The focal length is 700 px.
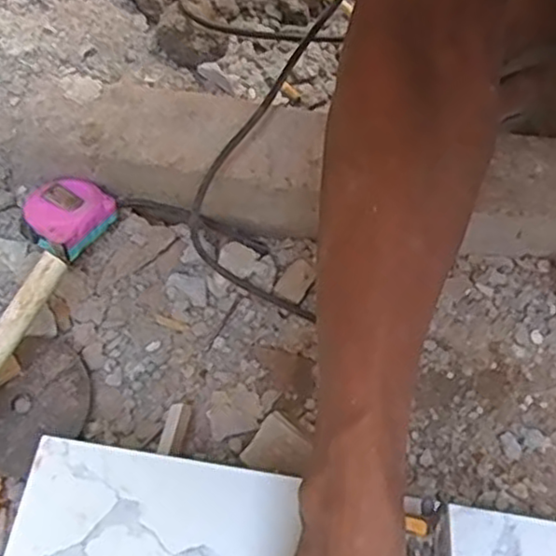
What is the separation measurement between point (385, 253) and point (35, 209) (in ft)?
1.101

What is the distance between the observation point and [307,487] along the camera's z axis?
32.1 centimetres

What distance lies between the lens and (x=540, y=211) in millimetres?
483

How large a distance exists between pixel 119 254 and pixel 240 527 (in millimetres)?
257

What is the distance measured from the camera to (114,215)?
56.0cm

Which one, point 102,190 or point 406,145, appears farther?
point 102,190

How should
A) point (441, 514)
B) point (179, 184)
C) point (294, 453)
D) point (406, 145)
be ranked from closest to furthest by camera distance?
point (406, 145) → point (441, 514) → point (294, 453) → point (179, 184)

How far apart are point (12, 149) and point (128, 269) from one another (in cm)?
13.2

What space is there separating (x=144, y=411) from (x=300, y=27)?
15.62 inches

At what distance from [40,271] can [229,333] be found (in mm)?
158

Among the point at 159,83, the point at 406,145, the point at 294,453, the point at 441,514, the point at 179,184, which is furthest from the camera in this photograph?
the point at 159,83

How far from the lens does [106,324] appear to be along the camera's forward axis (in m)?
0.554

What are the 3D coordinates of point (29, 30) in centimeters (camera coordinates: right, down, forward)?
(-21.2, -21.1, 57.5)

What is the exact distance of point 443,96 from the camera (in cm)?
30.5

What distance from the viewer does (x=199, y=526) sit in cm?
41.0

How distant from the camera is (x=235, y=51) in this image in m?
0.637

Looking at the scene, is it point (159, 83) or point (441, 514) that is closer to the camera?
point (441, 514)

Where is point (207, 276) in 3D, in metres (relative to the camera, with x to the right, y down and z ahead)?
(-0.058, -0.002, 0.570)

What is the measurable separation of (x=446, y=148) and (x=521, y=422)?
0.277 meters

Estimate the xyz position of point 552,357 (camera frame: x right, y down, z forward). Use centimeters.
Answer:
(19.8, 5.7, 51.4)

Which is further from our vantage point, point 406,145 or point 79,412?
point 79,412

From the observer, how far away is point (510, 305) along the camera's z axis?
53.1cm

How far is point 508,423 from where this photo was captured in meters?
0.511
